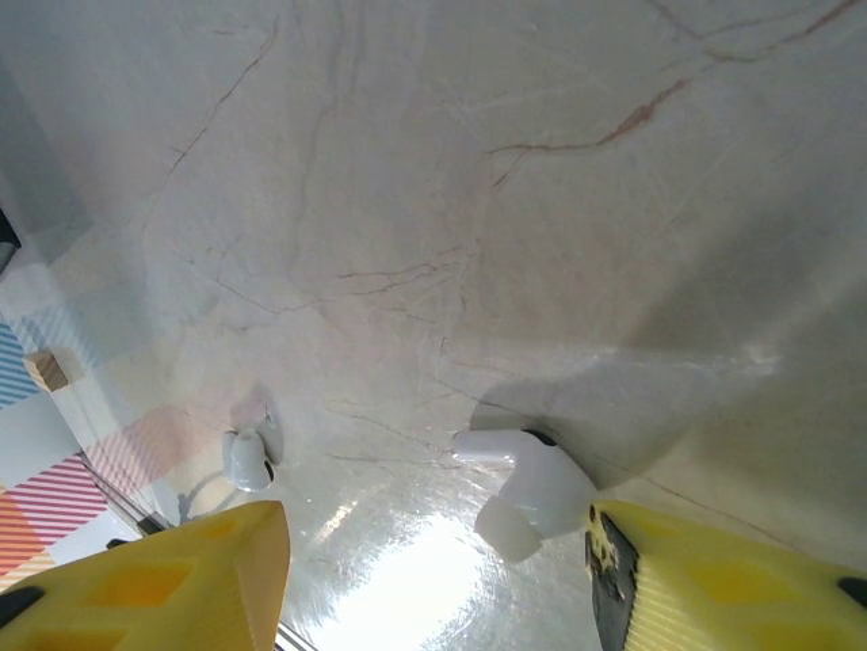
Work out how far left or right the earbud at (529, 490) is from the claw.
1.7 cm to the right

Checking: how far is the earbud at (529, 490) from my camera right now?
About 9.8 cm

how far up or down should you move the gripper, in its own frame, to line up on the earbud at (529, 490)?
0.2 cm up

